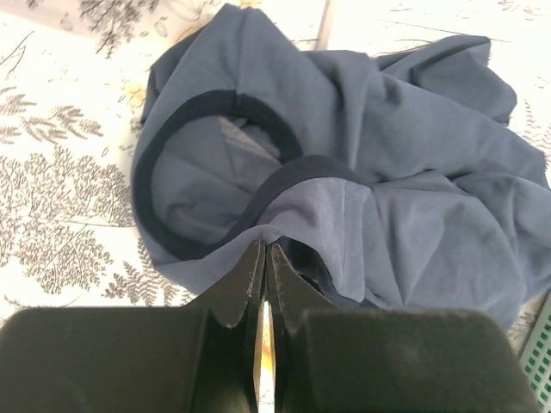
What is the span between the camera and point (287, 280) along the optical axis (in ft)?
0.326

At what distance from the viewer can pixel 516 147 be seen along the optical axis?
0.847 ft

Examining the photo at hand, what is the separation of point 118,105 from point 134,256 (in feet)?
0.359

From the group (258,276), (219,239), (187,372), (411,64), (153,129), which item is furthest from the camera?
(411,64)

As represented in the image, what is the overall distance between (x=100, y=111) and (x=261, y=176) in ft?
0.382

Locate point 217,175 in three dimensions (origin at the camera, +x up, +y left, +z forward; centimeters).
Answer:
(2.2, 3.4, 22.5)

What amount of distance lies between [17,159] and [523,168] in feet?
1.203

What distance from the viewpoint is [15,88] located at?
210 millimetres

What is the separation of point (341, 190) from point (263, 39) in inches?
3.88

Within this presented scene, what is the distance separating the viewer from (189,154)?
22.0 cm

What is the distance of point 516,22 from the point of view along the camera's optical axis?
11.04 inches

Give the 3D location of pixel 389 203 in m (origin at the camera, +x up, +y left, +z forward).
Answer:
(0.004, -0.079, 0.220)

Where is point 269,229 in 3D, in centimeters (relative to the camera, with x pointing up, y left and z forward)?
(-0.9, 0.0, 15.3)

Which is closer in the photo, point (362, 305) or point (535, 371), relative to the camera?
point (362, 305)

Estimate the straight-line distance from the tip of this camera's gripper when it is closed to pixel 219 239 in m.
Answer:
0.080

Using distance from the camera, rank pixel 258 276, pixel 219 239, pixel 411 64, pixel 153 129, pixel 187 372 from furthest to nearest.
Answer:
pixel 411 64 > pixel 219 239 > pixel 153 129 > pixel 258 276 > pixel 187 372

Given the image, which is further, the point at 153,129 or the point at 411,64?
the point at 411,64

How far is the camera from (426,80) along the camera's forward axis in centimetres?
25.6

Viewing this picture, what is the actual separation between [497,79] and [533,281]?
0.570ft

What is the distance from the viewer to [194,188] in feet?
0.725

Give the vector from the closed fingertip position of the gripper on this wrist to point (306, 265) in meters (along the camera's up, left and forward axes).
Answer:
(-0.010, -0.021, 0.021)

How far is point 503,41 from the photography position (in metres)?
0.282

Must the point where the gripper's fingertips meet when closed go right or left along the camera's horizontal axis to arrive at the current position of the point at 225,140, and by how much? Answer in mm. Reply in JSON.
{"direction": "left", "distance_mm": 27}

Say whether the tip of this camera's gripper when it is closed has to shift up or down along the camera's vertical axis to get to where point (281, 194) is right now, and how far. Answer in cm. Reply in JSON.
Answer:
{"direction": "up", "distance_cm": 2.6}

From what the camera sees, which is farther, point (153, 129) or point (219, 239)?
point (219, 239)

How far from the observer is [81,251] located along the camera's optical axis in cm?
24.4

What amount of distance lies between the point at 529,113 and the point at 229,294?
35.0 centimetres
